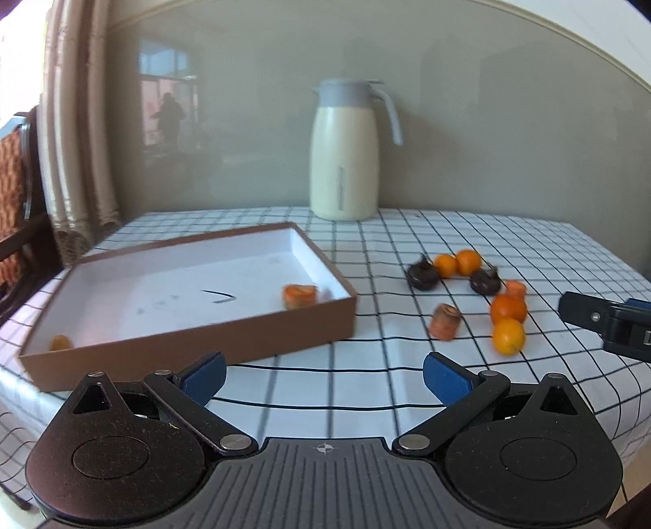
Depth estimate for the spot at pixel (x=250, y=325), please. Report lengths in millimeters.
235 mm.
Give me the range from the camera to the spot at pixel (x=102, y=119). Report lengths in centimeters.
51.0 cm.
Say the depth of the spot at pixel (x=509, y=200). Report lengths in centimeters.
63.9 cm.
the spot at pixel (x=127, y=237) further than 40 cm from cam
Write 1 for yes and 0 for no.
1
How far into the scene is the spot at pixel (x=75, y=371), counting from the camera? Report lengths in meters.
0.190 m.
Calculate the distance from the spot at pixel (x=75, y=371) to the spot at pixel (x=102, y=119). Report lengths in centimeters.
65.4 cm.
